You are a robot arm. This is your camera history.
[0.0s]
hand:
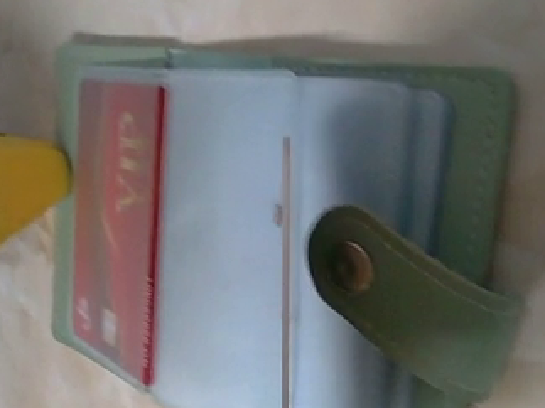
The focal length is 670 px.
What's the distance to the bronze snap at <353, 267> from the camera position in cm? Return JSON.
{"result_cm": 12.1}
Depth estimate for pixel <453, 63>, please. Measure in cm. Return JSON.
{"result_cm": 13.2}
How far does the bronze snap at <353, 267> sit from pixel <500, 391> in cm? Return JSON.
{"result_cm": 4.1}
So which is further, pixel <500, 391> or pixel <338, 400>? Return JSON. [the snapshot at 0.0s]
{"result": "pixel <338, 400>"}
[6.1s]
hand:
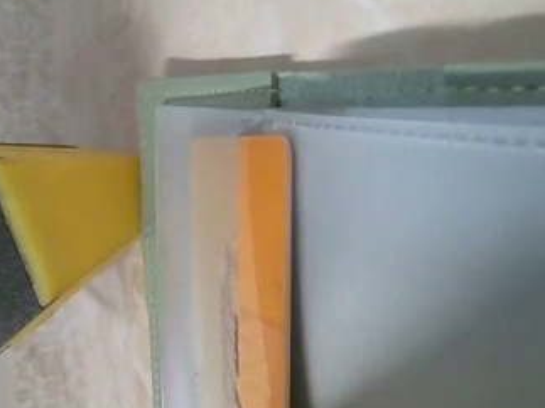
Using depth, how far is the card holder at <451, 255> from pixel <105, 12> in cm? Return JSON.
{"result_cm": 15.6}
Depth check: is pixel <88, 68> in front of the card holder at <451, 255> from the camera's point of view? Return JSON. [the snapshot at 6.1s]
{"result": false}
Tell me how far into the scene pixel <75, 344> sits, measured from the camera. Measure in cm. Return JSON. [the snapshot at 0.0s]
{"result_cm": 23.0}
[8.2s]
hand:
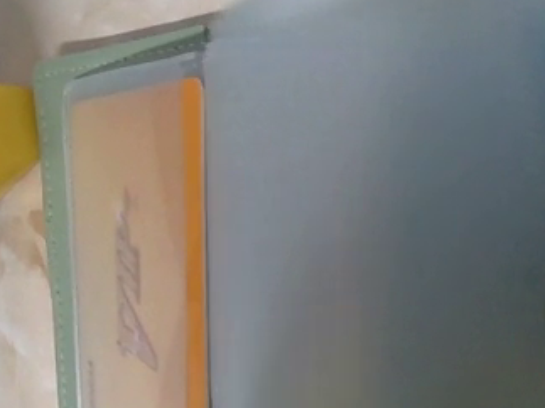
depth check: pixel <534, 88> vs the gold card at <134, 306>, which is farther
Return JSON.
{"result": "gold card at <134, 306>"}
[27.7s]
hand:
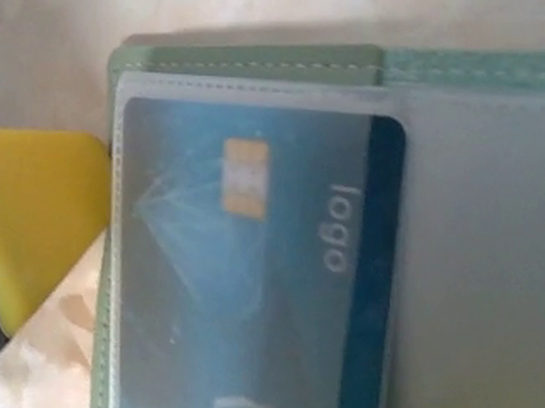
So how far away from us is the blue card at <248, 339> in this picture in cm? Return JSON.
{"result_cm": 10.9}
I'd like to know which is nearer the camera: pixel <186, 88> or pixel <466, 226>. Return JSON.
{"result": "pixel <466, 226>"}
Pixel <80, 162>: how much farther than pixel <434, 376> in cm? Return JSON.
{"result_cm": 3.1}
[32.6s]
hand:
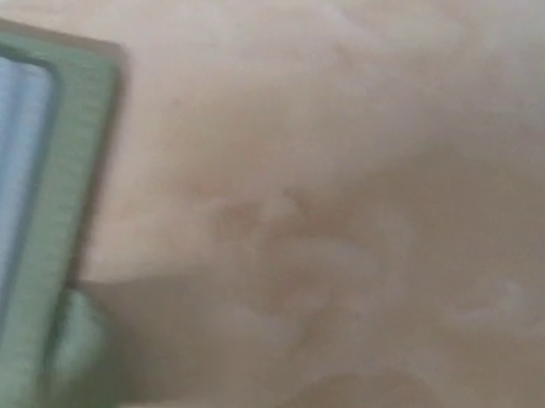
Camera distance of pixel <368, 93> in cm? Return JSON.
{"result_cm": 11.4}
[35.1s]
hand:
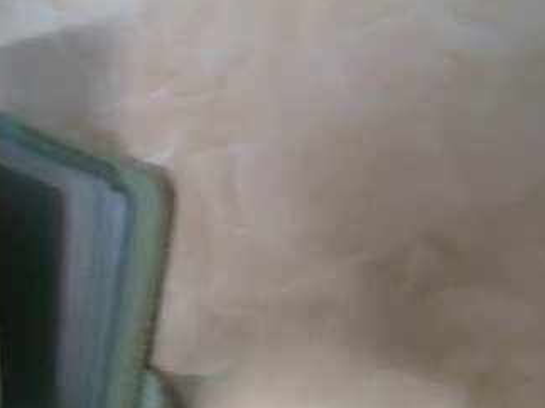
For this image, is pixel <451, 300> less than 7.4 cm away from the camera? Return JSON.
{"result": false}
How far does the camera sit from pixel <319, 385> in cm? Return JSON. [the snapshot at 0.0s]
{"result_cm": 15.3}
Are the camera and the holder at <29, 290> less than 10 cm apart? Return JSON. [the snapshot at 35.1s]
{"result": false}
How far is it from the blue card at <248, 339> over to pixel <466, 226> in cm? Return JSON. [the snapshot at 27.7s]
{"result_cm": 4.1}
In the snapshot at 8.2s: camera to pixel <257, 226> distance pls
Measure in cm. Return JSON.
{"result_cm": 11.3}
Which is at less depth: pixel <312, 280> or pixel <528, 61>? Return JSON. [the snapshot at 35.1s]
{"result": "pixel <528, 61>"}
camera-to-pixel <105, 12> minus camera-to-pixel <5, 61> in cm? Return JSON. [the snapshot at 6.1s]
{"result_cm": -15.9}
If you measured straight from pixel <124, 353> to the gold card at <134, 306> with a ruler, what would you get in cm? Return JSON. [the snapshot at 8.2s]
{"result_cm": 1.3}
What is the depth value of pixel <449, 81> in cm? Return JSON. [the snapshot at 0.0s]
{"result_cm": 13.1}
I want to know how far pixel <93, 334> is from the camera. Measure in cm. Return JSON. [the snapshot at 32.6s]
{"result_cm": 12.0}
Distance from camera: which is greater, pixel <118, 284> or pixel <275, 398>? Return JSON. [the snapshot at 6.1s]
{"result": "pixel <118, 284>"}
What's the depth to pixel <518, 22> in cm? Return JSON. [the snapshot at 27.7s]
{"result_cm": 8.5}
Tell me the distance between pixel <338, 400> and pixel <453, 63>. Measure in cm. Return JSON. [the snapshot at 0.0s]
{"result_cm": 7.8}
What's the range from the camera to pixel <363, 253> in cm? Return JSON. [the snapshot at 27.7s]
{"result_cm": 9.5}
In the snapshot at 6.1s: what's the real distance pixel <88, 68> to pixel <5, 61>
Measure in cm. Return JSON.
{"result_cm": 16.2}
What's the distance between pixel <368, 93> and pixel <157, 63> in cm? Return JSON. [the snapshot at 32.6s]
{"result_cm": 3.8}
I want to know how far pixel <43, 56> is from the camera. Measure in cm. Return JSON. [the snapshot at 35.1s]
{"result_cm": 16.5}
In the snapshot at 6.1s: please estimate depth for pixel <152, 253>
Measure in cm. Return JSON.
{"result_cm": 15.6}
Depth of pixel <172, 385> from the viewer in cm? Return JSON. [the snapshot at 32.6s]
{"result_cm": 11.7}
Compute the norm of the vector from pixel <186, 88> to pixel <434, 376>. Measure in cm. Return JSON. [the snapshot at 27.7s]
{"result_cm": 6.2}
